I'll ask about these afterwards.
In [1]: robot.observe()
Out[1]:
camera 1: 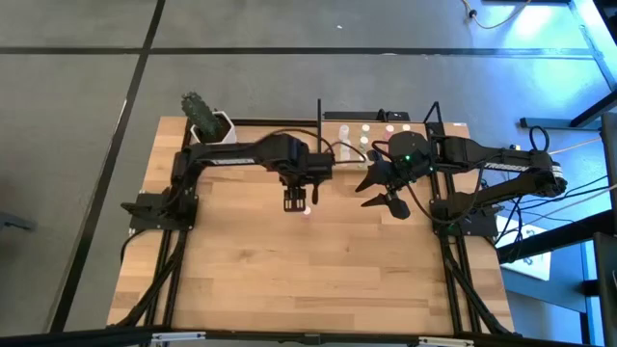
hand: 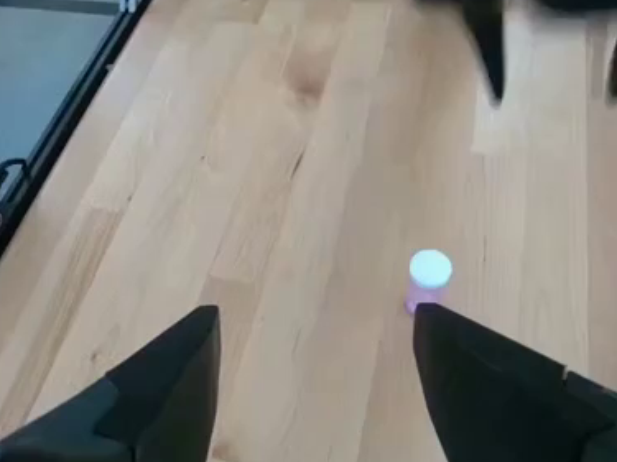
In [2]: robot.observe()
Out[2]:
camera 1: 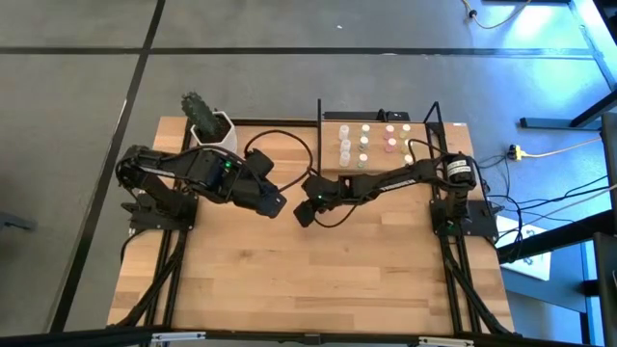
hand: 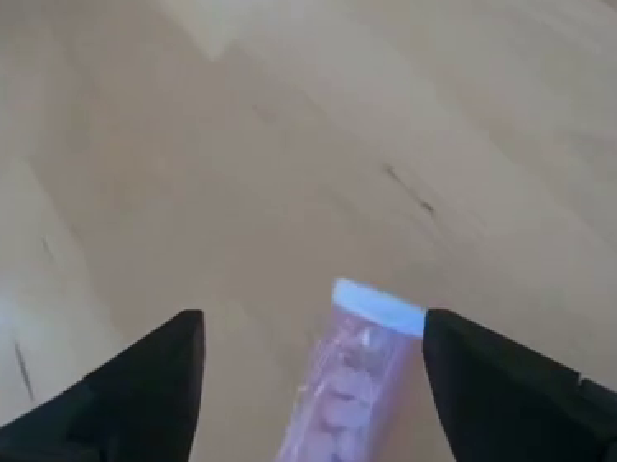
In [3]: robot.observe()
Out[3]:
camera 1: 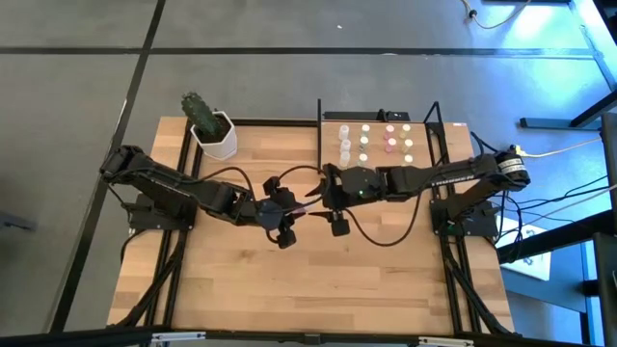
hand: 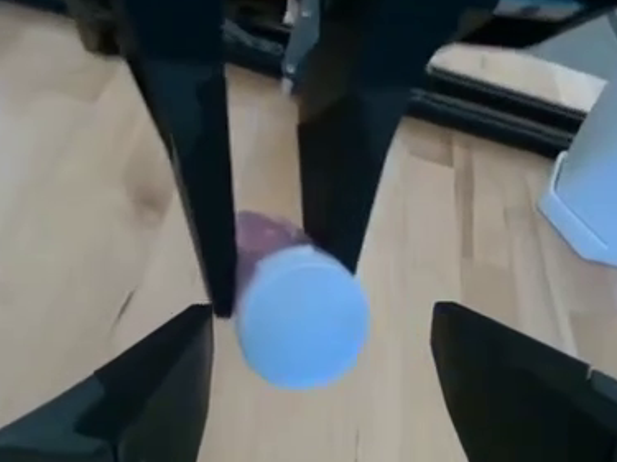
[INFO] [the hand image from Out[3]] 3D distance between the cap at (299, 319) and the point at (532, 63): 0.672 m
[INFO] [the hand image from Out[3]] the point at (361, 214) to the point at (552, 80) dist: 0.630 m
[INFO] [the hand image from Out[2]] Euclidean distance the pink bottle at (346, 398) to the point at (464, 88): 0.099 m
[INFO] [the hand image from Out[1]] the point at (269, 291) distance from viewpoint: 0.416 m
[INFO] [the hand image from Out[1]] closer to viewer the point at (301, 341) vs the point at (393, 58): the point at (301, 341)
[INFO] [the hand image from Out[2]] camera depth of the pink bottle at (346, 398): 0.158 m
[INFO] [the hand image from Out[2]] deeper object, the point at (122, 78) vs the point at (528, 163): the point at (122, 78)
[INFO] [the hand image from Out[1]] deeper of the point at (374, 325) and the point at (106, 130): the point at (106, 130)
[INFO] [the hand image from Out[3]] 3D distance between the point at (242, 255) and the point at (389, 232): 0.336 m
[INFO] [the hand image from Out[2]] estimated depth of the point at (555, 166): 0.148 m
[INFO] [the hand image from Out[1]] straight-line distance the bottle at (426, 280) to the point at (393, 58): 0.283 m
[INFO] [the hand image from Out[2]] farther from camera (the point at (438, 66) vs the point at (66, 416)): the point at (438, 66)
